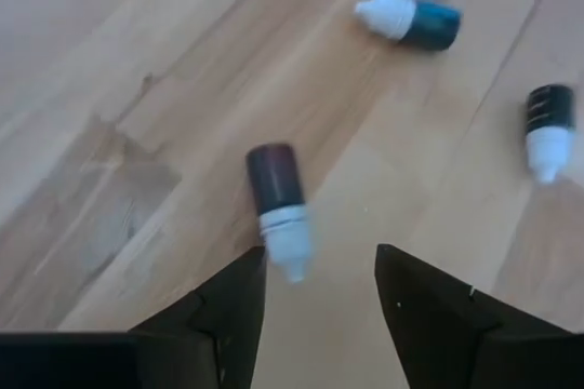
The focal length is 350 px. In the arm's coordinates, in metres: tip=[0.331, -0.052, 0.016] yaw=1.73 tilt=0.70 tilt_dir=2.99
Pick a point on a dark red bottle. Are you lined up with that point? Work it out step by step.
Dark red bottle: at (276, 195)
Going straight down, the gripper lands at: (307, 266)
Error right in the picture ≈ -0.013 m
Error up in the picture ≈ 0.024 m
Picture right, in the arm's axes = (cos(yaw), sin(yaw)) = (cos(1.73), sin(1.73)) = (-0.159, 0.987)
Picture up, in the arm's axes = (-sin(yaw), cos(yaw)) = (-0.987, -0.159)
Move = error right × picture right + error up × picture up = -0.013 × (-0.159, 0.987) + 0.024 × (-0.987, -0.159) = (-0.022, -0.017) m
New position = tip + move = (0.331, -0.052) + (-0.022, -0.017) = (0.309, -0.069) m
Distance to move = √((-0.022)² + (-0.017)²) = 0.028 m
Lined up (within 0.02 m)? 0.028 ≥ 0.02, so no
